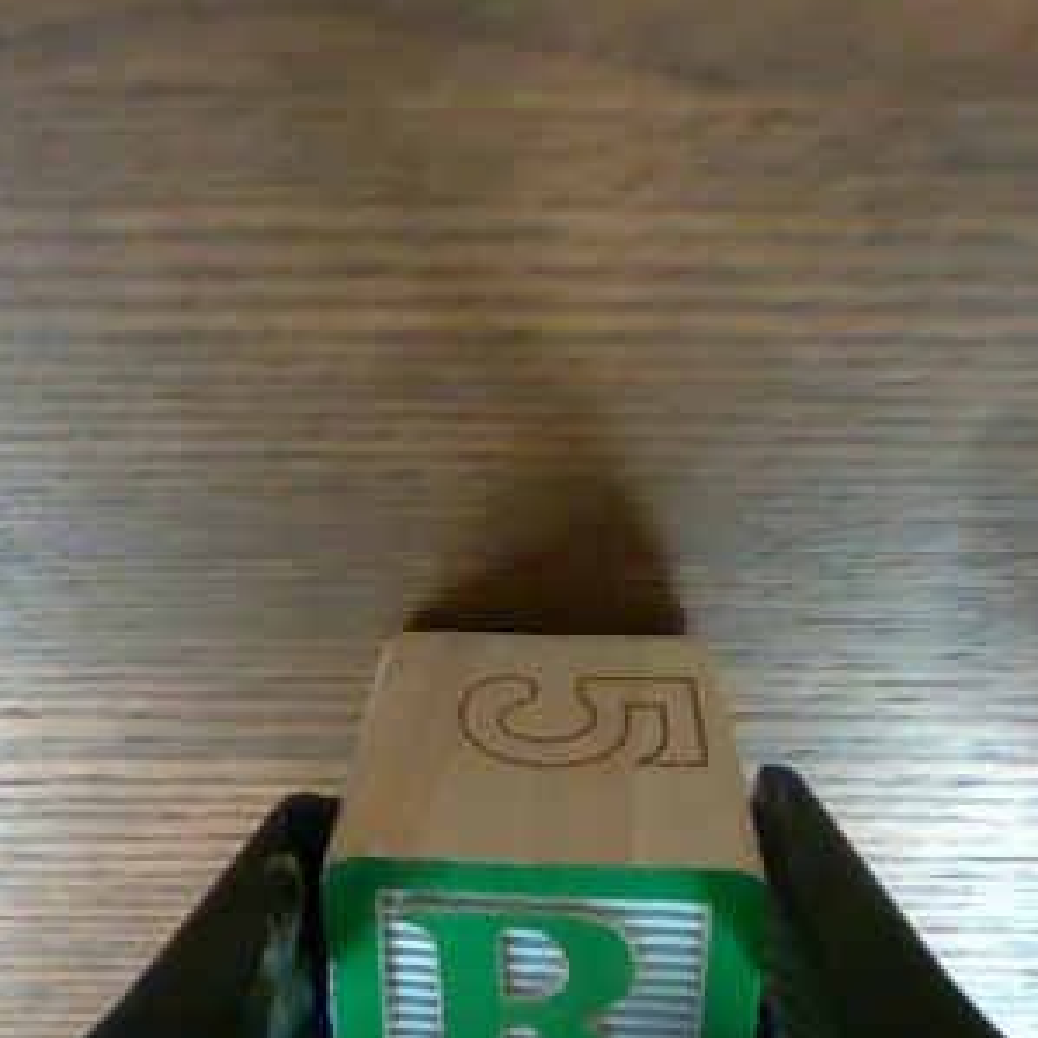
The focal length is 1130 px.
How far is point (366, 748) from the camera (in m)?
0.089
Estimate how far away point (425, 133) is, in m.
0.091
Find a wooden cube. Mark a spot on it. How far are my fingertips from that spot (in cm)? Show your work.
Where the fingertips would meet: at (504, 854), depth ≈ 9.5 cm
Wooden cube: at (539, 883), depth ≈ 7.6 cm
Forward = object depth − fingertip depth = 7.6 − 9.5 = -1.9 cm
Right of the fingertips ≈ 0.3 cm
Down from the fingertips ≈ -0.5 cm
Distance = √(forward² + right² + down²) = √((-1.9)² + 0.3² + (-0.5)²) = 2.0 cm
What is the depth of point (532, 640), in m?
0.103
